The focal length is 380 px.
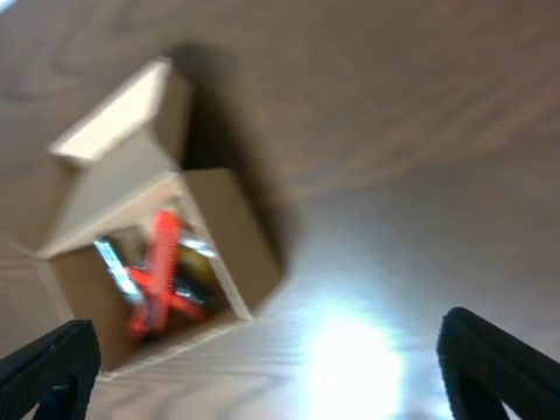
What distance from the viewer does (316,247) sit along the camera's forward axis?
1.245 ft

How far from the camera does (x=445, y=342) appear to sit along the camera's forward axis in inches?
3.72

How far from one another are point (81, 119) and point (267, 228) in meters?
0.28

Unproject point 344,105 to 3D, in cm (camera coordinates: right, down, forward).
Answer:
(5.9, -9.6, 35.1)

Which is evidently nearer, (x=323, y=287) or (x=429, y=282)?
(x=429, y=282)

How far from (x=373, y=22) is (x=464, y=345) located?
12.48 inches

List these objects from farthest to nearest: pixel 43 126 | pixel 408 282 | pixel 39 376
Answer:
pixel 43 126
pixel 408 282
pixel 39 376

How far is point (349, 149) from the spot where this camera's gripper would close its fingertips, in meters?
0.28

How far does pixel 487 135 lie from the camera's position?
1.046ft

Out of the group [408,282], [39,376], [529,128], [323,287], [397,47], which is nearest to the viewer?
[39,376]

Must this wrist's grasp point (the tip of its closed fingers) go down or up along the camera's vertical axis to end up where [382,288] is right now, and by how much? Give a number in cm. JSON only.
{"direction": "down", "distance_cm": 4.0}

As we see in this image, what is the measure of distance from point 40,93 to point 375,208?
1.445 feet

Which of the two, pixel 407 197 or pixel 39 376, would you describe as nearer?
pixel 39 376

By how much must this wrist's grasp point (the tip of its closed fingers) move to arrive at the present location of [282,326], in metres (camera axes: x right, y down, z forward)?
(0.008, 0.089, 0.309)

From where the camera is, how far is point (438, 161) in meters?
0.33

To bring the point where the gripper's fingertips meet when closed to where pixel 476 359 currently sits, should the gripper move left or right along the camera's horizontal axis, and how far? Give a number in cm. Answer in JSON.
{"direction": "right", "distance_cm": 4.7}

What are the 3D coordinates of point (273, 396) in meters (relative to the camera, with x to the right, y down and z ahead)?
(-0.008, 0.207, 0.421)

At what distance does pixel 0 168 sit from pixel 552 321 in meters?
0.67

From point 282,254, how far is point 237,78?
186 millimetres

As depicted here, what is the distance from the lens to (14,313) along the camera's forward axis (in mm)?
550

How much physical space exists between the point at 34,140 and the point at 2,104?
0.07 m

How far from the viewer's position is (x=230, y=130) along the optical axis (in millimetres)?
392

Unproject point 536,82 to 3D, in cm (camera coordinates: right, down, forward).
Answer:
(19.8, -9.9, 30.3)

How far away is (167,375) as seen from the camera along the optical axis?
1.533 feet

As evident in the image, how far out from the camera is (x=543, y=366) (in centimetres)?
6.7

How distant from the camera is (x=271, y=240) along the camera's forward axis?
1.295 ft

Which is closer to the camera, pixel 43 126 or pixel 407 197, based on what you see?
pixel 407 197
